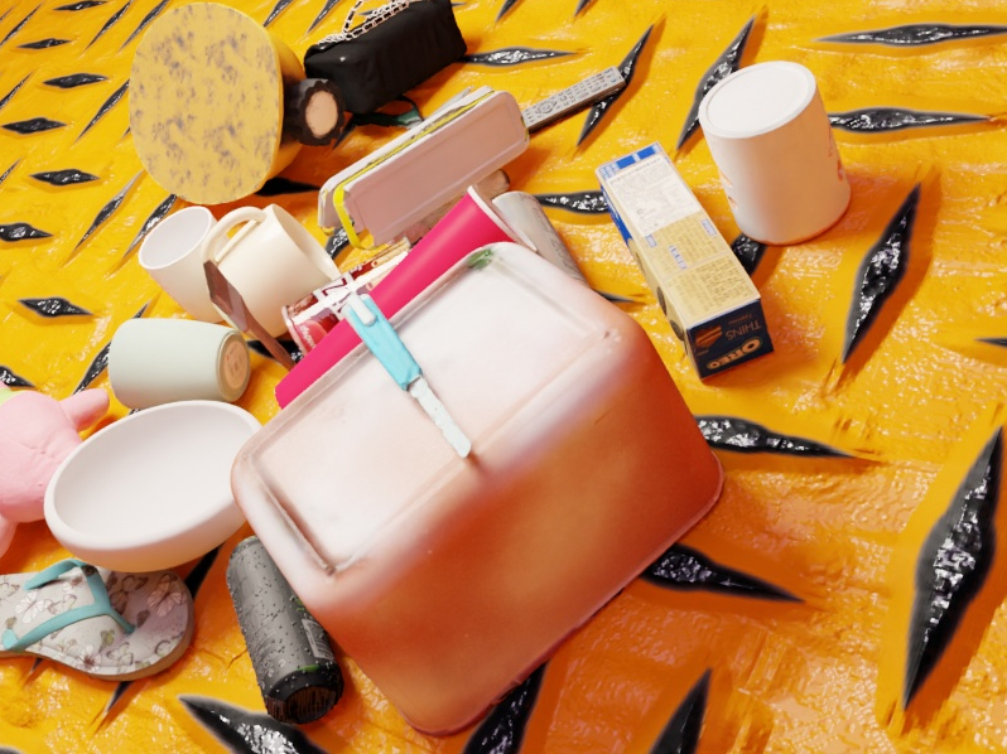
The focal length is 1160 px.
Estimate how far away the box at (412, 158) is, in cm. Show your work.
Edge pixels: (323, 228), (517, 105)
Real size ≈ 19.7 cm
Size in pixels = √((517 - 323)² + (228 - 105)²) = 230 px
Depth = focal length · real size / size in pixels = 1160 · 19.7 / 230 = 99.4 cm
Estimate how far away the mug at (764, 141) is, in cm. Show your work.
Edge pixels: (745, 67), (804, 240)
Real size ≈ 13.1 cm
Size in pixels = √((804 - 745)² + (240 - 67)²) = 183 px
Depth = focal length · real size / size in pixels = 1160 · 13.1 / 183 = 83.0 cm
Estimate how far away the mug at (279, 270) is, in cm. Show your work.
Edge pixels: (226, 214), (306, 297)
Real size ≈ 10.2 cm
Size in pixels = √((306 - 226)² + (297 - 214)²) = 115 px
Depth = focal length · real size / size in pixels = 1160 · 10.2 / 115 = 102.9 cm
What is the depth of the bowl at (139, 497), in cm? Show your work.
Edge pixels: (45, 516), (244, 516)
Real size ≈ 15.5 cm
Size in pixels = 244 - 45 = 199 px
Depth = focal length · real size / size in pixels = 1160 · 15.5 / 199 = 90.4 cm
